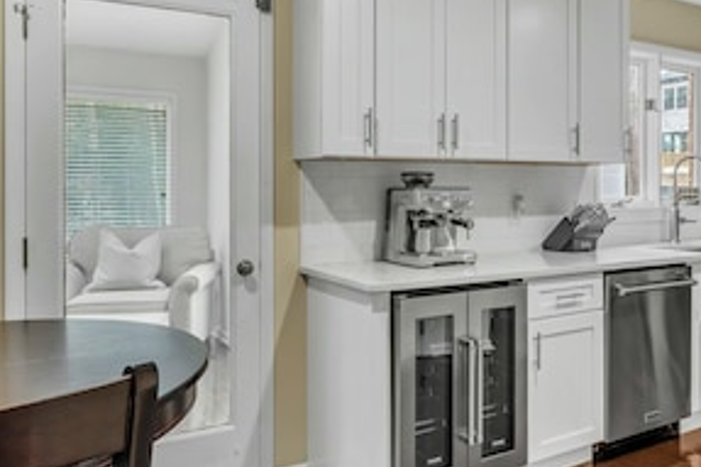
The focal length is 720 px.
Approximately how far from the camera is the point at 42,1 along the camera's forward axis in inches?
108

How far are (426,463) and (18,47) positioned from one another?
6.91ft

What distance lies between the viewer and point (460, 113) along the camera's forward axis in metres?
3.17

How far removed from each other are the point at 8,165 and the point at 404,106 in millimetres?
1468

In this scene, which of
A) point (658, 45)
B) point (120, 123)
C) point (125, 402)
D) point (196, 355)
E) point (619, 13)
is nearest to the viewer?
point (125, 402)

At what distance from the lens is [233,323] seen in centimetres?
307

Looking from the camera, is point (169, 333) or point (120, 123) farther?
point (120, 123)

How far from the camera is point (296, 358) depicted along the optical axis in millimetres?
3192

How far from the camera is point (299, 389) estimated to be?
10.5 feet

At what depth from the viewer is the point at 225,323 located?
3.06m

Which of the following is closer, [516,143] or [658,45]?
[516,143]

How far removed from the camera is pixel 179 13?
2961 mm

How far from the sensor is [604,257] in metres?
3.41

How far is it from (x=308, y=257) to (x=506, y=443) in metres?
1.15

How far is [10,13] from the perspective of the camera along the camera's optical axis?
8.85 feet

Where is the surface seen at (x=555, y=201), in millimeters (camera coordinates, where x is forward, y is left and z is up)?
(3854, -1146, 176)

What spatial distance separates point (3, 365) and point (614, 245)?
131 inches

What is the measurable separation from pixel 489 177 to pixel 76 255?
192 centimetres

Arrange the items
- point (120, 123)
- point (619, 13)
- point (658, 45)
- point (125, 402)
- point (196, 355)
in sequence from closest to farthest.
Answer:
point (125, 402) → point (196, 355) → point (120, 123) → point (619, 13) → point (658, 45)

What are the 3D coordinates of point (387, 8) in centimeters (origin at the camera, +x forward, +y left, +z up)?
(297, -17, 93)

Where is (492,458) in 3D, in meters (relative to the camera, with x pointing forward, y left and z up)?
(2.91, -0.59, -0.91)

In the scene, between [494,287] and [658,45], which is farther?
[658,45]

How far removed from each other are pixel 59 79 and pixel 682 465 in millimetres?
3044
